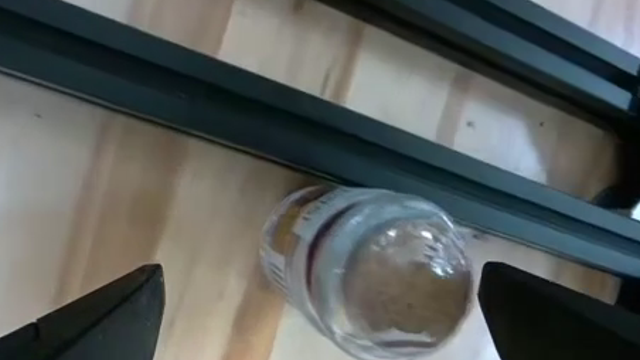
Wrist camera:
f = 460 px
Between the spot at pixel (215,153) and the spot at pixel (558,41), the greater distance from the camera belongs to the spot at pixel (558,41).
In this image, the depth of the spot at pixel (245,316) is roughly one hundred forty-two millimetres.
From the spot at pixel (364,245) to the spot at pixel (572,12) it is one hundred forty-seven millimetres.
The spot at pixel (572,12) and the spot at pixel (9,51) differ in depth, and the closer of them is the spot at pixel (9,51).
As for the spot at pixel (364,245) and the spot at pixel (231,328), the farther away is the spot at pixel (231,328).
